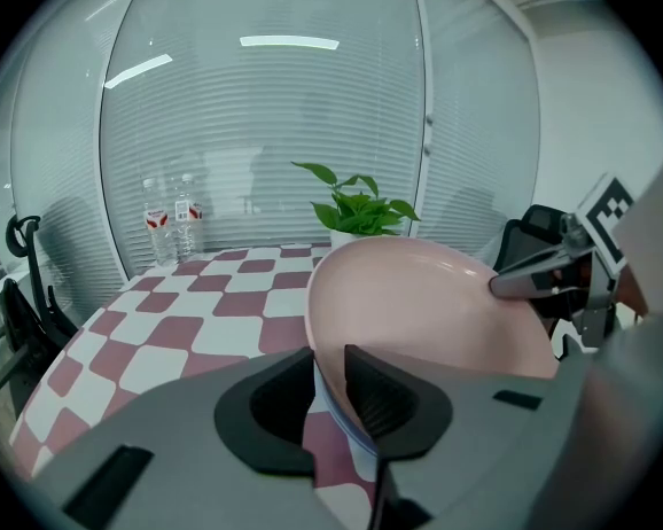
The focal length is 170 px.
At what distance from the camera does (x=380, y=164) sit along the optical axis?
1.614ft

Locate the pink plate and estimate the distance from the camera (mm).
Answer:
(423,310), 172 mm

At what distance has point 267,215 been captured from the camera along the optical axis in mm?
482

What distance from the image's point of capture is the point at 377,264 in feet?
0.660

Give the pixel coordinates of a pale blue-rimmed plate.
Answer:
(344,422)

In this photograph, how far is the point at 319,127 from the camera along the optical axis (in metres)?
0.406

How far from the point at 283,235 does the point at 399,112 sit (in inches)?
21.32

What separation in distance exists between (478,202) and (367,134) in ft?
2.011

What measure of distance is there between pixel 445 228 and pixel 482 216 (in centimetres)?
27.4

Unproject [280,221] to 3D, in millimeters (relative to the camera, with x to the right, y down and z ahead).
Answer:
(-154, -130, 501)

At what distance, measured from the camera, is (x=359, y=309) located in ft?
0.523

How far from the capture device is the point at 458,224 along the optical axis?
65.5cm

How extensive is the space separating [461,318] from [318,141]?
515mm

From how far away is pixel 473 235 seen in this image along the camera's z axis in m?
0.715

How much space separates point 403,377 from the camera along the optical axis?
0.066 m

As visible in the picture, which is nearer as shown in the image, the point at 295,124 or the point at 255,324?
the point at 255,324

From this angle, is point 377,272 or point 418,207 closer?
point 377,272

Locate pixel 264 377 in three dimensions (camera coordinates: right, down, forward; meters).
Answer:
(-0.030, 0.051, 0.066)
